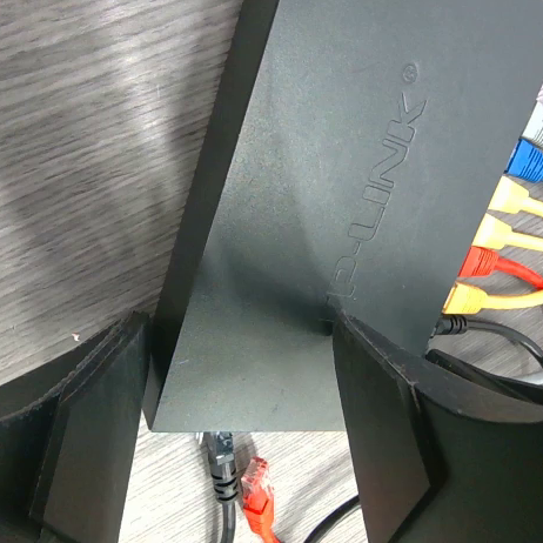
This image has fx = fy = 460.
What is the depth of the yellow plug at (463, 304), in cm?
19.3
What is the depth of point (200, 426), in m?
0.146
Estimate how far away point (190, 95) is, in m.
0.132
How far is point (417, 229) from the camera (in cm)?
15.2
